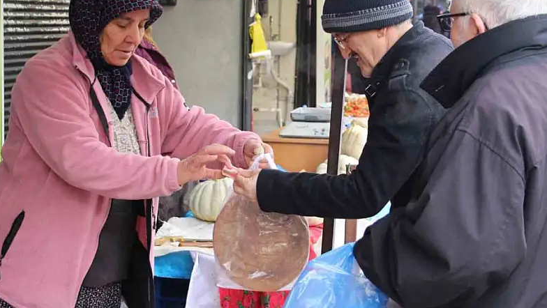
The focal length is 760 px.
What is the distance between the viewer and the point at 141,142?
95.3 inches

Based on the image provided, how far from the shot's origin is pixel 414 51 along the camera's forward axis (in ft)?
6.71

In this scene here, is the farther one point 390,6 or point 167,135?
point 167,135

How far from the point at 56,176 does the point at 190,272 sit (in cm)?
120

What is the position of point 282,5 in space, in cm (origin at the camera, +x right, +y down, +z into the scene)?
(12, -188, 967)

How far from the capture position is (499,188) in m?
1.45

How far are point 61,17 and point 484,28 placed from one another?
2.84 metres

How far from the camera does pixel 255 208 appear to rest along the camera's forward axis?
2.20 metres

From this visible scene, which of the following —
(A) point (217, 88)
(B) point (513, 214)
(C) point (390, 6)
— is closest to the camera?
(B) point (513, 214)

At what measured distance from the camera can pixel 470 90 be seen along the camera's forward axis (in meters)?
1.57

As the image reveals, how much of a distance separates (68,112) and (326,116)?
148 inches

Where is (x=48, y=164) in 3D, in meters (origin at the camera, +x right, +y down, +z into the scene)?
(-0.63, 0.03, 2.16)

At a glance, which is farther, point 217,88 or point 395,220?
point 217,88

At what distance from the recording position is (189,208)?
3851 mm

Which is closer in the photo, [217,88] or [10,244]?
[10,244]

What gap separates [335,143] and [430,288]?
118 centimetres

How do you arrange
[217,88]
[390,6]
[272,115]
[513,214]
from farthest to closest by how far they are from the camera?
[272,115] → [217,88] → [390,6] → [513,214]

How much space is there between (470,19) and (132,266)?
145 centimetres

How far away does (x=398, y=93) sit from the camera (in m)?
1.95

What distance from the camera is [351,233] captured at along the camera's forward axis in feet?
10.6

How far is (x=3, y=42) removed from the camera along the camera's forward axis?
132 inches

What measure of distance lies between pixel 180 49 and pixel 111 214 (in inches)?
144

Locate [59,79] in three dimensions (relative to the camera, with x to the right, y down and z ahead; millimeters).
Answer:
(-606, -210, 2171)
